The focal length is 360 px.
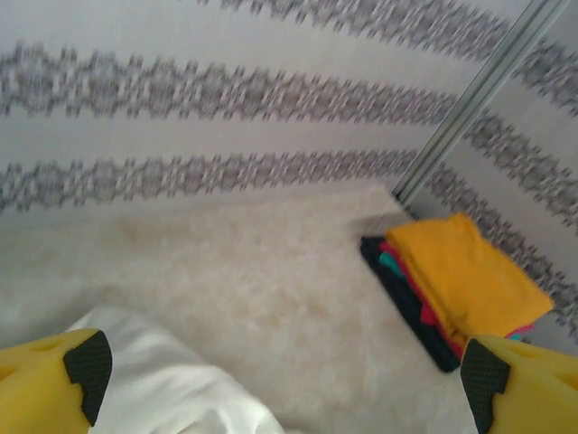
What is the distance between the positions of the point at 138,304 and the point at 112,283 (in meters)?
0.044

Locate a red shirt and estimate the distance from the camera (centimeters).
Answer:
[417,287], 54.2 centimeters

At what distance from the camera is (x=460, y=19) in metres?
0.529

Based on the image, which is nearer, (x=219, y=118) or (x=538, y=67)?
(x=219, y=118)

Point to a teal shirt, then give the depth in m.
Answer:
(388, 263), 0.590 m

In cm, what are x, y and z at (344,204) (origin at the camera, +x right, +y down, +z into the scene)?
(12.3, -3.1, 71.5)

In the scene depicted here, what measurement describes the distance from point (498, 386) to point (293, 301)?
0.440 metres

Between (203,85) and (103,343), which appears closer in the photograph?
(103,343)

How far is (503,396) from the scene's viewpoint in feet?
0.257

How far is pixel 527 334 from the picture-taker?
25.82 inches

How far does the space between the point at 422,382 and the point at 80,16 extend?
0.579 meters

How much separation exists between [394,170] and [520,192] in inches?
9.50

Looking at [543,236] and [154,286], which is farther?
[543,236]

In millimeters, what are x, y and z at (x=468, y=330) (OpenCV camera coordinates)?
(253, 151, 481)

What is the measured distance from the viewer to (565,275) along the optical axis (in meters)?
0.597

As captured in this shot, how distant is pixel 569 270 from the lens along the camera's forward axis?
59.1cm

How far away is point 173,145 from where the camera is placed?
1.511 feet

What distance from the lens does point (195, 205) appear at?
1.846ft

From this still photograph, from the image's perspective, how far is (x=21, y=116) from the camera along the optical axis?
1.144 feet
